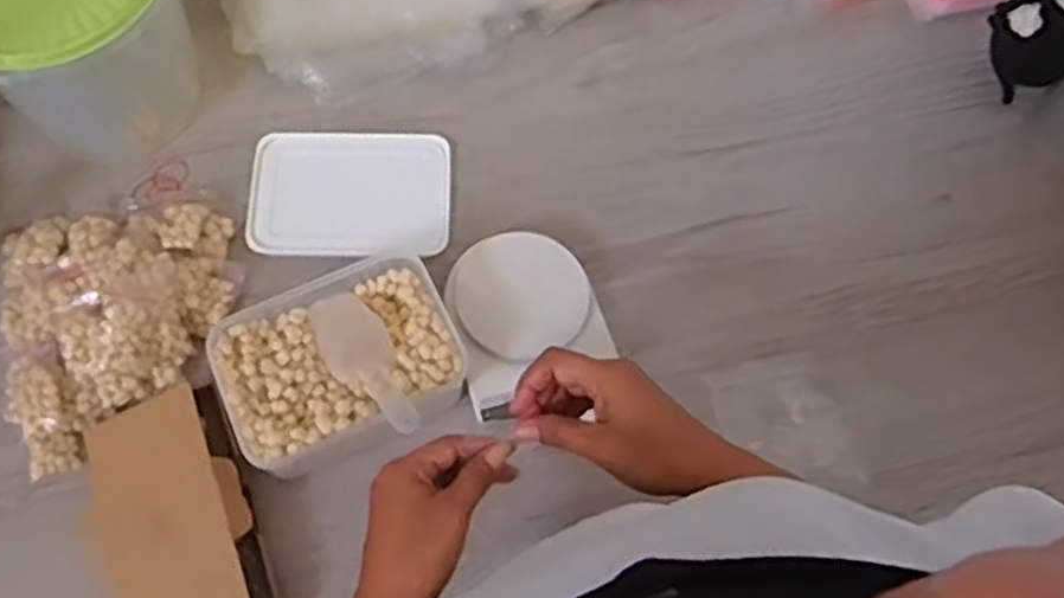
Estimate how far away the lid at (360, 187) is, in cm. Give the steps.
Opposite edges: (248, 198), (451, 197)
Actual span ≈ 19.6 cm
Span in the image = √((451 - 248)² + (198 - 197)²) = 203 px
Focal length ≈ 880 px
Distance from the camera = focal length · actual span / span in the image = 880 · 19.6 / 203 = 85.0 cm
